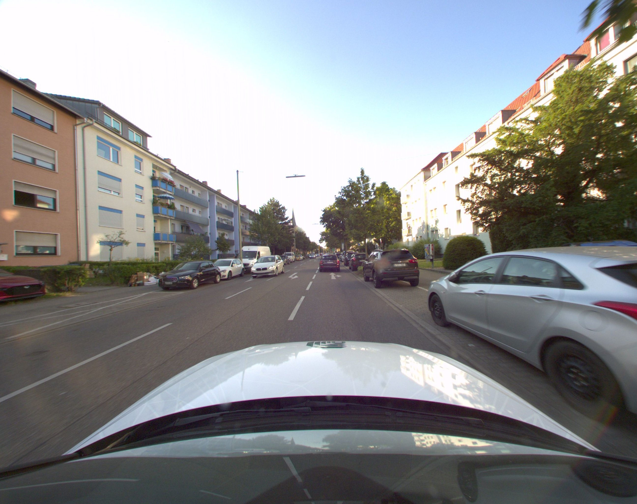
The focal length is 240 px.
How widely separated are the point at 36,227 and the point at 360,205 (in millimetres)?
21260

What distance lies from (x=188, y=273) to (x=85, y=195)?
47.4 ft

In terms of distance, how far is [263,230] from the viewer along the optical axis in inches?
1097

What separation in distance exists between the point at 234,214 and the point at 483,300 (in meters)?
52.1

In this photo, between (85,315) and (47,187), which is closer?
(85,315)

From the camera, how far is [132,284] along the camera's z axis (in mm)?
13327

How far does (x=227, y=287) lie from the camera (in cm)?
1230

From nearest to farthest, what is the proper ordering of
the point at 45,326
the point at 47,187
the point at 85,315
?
the point at 45,326 < the point at 85,315 < the point at 47,187

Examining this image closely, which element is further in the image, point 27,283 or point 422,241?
point 422,241

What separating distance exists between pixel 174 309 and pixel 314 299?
4.20m

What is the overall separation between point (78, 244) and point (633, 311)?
85.8ft

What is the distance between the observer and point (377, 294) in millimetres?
8450

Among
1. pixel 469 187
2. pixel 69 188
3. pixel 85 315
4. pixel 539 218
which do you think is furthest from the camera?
pixel 69 188

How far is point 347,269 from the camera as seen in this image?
72.7 feet

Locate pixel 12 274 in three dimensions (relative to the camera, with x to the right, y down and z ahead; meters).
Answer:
(-12.23, 0.92, 9.40)

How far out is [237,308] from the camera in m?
6.72

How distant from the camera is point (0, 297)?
8.18 m

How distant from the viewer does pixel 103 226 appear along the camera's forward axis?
65.2 ft

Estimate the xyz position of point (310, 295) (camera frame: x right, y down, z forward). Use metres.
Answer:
(-0.45, 1.58, 8.61)

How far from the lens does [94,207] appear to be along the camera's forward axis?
19.1 m

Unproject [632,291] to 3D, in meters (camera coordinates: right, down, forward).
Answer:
(2.51, 0.33, 1.93)

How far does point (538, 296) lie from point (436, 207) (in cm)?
3101

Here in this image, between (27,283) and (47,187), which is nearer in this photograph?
(27,283)
